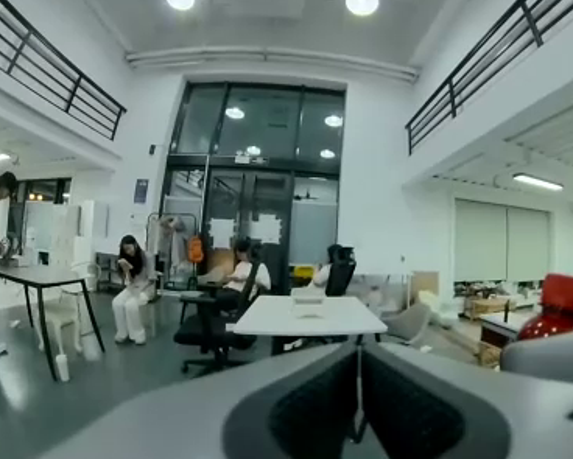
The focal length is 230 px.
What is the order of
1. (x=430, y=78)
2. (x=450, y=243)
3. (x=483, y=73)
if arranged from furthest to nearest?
1. (x=450, y=243)
2. (x=430, y=78)
3. (x=483, y=73)

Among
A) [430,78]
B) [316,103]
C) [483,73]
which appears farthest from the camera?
[316,103]

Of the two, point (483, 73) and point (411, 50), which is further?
point (411, 50)

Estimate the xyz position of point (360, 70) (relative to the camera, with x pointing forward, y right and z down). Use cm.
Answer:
(406.4, 130.3, -324.9)

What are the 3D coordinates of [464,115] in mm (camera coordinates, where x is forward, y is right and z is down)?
(2061, 2002, -1396)

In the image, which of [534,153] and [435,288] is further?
[435,288]

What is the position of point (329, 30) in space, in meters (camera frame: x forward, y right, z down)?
(3.536, 0.533, -3.654)

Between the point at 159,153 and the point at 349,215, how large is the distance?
3799 mm

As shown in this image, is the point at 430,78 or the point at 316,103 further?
the point at 316,103

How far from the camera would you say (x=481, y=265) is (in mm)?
3814

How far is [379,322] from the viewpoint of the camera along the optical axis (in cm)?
103.0

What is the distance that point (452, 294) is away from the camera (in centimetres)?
375.9

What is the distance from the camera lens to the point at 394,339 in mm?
1423

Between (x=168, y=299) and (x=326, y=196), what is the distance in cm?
345.3

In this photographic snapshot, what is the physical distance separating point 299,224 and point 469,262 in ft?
11.882

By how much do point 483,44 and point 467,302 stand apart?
177.38 inches

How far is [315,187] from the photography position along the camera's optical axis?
14.756 ft

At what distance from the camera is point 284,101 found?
4724mm

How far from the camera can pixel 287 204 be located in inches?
175.66

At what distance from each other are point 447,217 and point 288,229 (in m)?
3.147

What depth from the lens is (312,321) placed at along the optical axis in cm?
112.3

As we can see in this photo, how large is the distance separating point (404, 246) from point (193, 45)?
230.79 inches

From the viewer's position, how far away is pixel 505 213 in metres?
3.829
